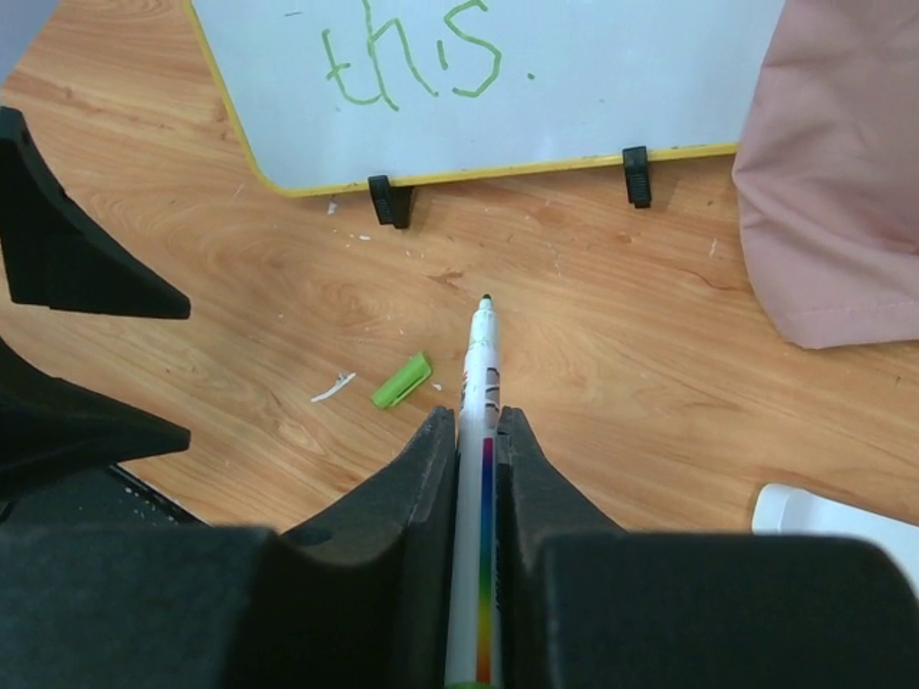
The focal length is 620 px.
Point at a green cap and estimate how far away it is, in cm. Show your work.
Position in the image: (411, 376)
Edge pixels: (378, 406), (427, 360)
Size in pixels = √((427 - 378)² + (406 - 360)²) = 67 px
Real size ≈ 4.0 cm
Depth = focal length · real size / size in pixels = 620 · 4.0 / 67 = 37.0 cm
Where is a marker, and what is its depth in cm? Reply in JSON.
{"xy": [474, 659], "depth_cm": 8.9}
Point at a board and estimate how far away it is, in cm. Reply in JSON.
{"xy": [424, 92], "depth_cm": 35.6}
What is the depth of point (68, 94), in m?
0.595
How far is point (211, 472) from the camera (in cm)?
39.6
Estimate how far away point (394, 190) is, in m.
0.392
